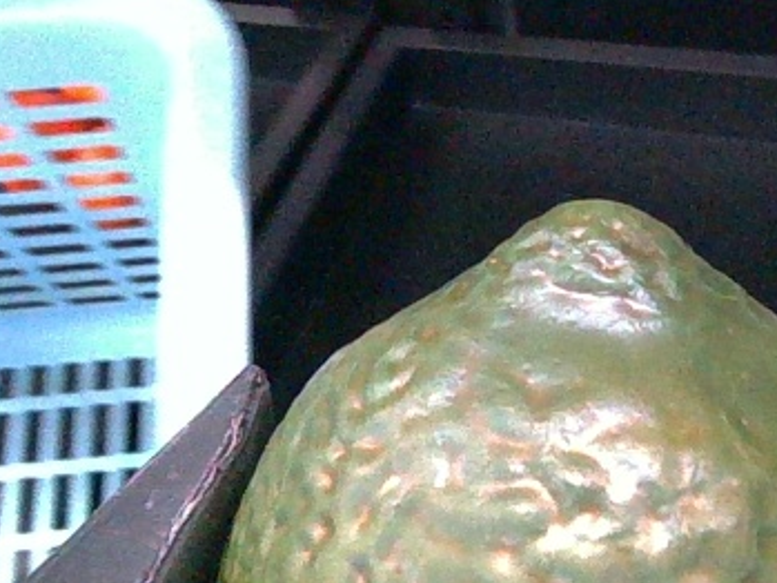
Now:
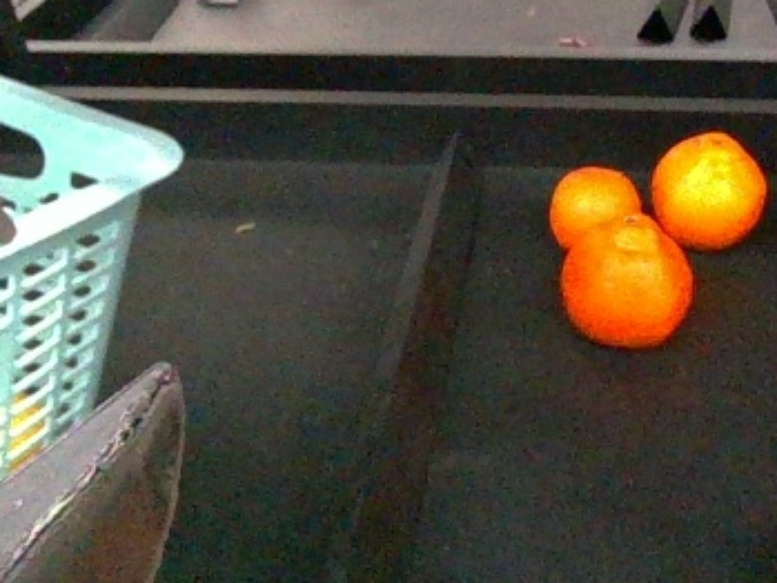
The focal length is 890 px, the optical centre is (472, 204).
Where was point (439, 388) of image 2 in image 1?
hidden
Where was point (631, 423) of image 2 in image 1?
out of view
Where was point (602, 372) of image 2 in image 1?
out of view
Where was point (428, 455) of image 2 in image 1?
hidden
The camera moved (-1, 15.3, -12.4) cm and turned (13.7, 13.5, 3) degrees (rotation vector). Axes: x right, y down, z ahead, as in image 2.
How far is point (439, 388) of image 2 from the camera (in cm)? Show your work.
Same point in image 1: hidden, so can't triangulate
Depth ≈ 62.5 cm
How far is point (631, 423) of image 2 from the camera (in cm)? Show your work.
Same point in image 1: out of view, so can't triangulate
Depth ≈ 60.3 cm
